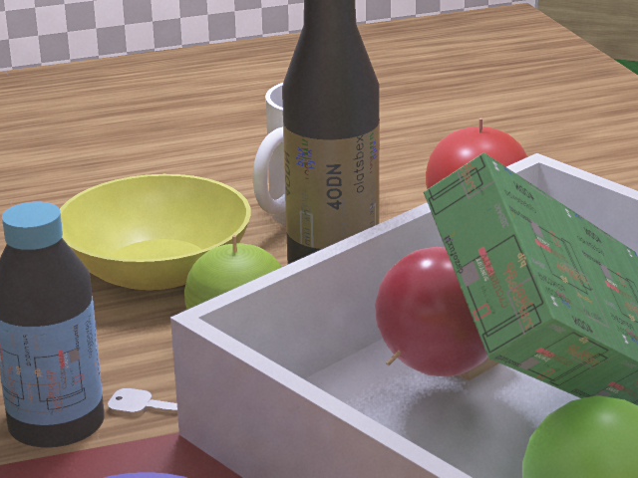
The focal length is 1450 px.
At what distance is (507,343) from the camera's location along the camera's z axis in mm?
654

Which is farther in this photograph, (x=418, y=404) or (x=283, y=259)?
(x=283, y=259)

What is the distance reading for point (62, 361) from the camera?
77.4cm

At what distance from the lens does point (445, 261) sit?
77.6 centimetres

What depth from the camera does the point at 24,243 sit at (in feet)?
2.465

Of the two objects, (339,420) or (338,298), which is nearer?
(339,420)

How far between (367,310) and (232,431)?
0.460 feet

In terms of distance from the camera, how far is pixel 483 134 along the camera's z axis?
39.14 inches

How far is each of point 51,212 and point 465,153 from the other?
32.9cm

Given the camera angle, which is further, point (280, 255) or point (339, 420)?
point (280, 255)

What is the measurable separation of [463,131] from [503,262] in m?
0.347

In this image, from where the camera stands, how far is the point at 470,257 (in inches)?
26.72

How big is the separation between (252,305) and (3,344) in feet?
0.440

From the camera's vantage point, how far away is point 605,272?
2.467 ft

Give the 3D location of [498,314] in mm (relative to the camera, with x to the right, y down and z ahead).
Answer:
(82, 34, 661)

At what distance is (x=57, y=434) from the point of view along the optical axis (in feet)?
2.601

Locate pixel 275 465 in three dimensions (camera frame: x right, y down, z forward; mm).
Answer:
(-22, 115, 736)
